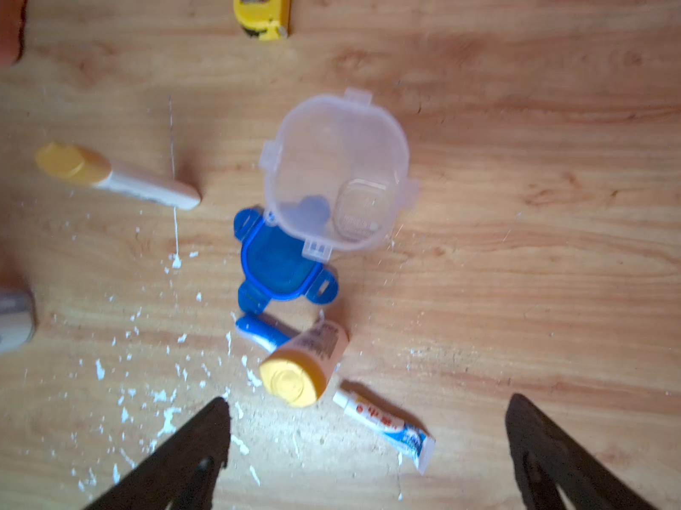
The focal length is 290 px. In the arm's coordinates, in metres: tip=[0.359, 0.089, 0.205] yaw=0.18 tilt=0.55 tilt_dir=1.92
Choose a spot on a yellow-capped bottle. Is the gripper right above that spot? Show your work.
Yellow-capped bottle: pixel (297, 370)
Spot straight below the gripper: (390, 320)
Gap right in the image ≈ -0.052 m
Gap up in the image ≈ -0.012 m
Image right, in the arm's axes = (cos(yaw), sin(yaw)) = (cos(0.18), sin(0.18)) = (0.984, 0.179)
Image up, in the arm's axes = (-sin(yaw), cos(yaw)) = (-0.179, 0.984)
Move = gap right × image right + gap up × image up = -0.052 × (0.984, 0.179) + (-0.012) × (-0.179, 0.984) = (-0.049, -0.021) m
Goal = tip + move = (0.359, 0.089) + (-0.049, -0.021) = (0.310, 0.068) m
Distance to move = √((-0.049)² + (-0.021)²) = 0.053 m
Lined up (within 0.02 m)? 0.053 ≥ 0.02, so no
